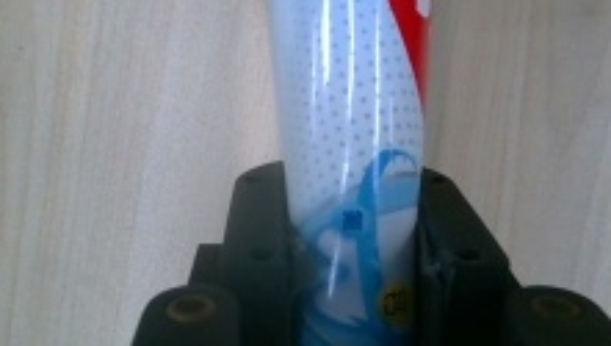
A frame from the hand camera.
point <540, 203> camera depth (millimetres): 176
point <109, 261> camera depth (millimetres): 173
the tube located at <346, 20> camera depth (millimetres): 84
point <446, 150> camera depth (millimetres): 176
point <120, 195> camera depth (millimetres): 174
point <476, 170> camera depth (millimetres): 176
